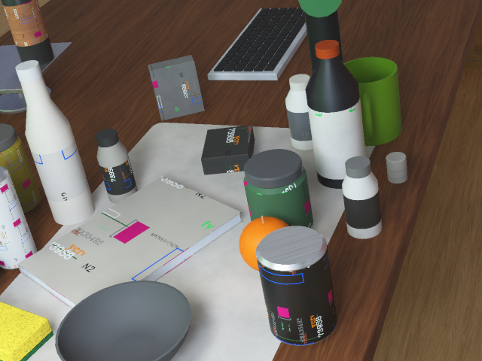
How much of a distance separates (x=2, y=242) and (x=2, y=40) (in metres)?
0.902

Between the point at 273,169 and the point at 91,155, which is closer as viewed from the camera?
the point at 273,169

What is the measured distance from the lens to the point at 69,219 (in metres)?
1.174

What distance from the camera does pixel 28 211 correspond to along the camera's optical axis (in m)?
1.217

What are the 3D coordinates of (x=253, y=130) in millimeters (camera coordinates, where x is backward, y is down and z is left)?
(-1324, -78, -19)

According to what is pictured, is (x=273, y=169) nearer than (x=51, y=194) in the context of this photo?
Yes

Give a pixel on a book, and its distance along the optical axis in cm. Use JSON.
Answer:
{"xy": [130, 241], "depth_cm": 109.3}

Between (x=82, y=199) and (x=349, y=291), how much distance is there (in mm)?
412

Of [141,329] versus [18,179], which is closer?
[141,329]

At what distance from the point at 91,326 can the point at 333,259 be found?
0.967 feet

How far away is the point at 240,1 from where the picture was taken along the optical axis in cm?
182.6

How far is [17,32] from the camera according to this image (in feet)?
4.850

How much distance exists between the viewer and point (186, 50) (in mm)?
1644

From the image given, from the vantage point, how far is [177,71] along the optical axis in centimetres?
136.5

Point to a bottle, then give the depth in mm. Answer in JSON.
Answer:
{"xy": [114, 166], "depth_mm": 1172}

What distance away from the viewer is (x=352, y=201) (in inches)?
40.03

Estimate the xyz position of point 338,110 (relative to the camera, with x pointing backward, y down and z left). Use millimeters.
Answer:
(-1081, -90, -125)

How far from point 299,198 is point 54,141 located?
33.4cm

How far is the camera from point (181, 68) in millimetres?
1364
